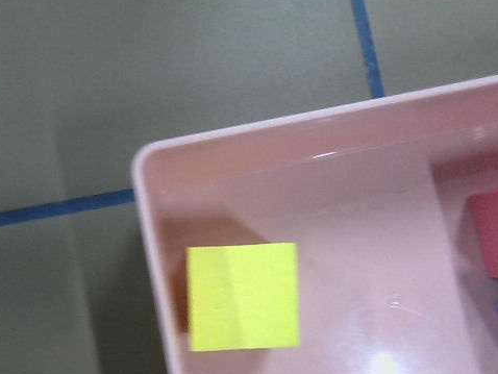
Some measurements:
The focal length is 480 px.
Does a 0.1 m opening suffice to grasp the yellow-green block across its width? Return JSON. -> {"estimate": true}
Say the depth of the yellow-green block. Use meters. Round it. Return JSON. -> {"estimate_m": 0.28}
